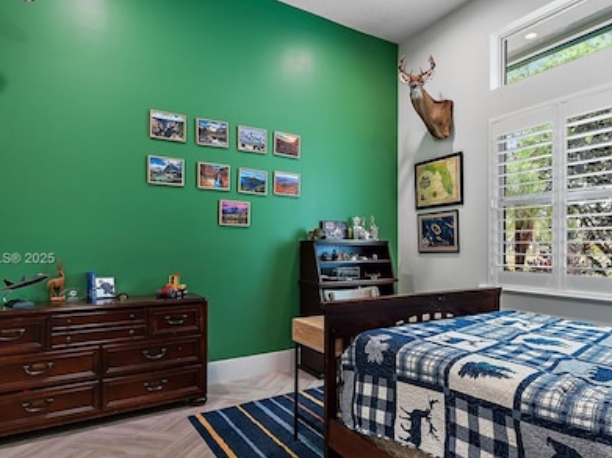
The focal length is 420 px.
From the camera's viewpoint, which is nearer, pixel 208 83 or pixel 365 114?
pixel 208 83

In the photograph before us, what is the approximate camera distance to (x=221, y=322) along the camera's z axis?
377 centimetres

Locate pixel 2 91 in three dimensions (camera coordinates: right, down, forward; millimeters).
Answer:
(-2021, -912, 3186)

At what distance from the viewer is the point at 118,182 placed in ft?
11.4

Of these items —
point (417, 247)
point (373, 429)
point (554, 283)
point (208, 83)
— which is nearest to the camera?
point (373, 429)

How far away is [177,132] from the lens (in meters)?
3.70

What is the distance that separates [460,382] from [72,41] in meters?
3.56

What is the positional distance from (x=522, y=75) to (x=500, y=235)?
141 cm

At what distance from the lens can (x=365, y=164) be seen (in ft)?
15.3

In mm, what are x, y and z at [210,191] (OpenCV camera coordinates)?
(-803, -311, 3812)

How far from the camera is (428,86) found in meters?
4.47

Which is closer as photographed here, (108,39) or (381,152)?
(108,39)

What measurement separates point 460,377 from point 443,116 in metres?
3.27

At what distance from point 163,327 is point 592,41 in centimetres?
387

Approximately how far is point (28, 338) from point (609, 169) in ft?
13.1

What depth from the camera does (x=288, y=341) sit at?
13.4 feet

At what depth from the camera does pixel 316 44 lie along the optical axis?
4447 millimetres

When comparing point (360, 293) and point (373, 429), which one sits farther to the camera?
point (360, 293)

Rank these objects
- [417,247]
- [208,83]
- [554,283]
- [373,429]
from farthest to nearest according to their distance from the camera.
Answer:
1. [417,247]
2. [208,83]
3. [554,283]
4. [373,429]

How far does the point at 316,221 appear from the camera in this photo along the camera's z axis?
4318mm

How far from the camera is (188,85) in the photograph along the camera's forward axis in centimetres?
379

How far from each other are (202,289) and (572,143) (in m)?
3.22

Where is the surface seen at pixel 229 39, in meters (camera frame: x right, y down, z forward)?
(-0.65, -1.68, 3.99)
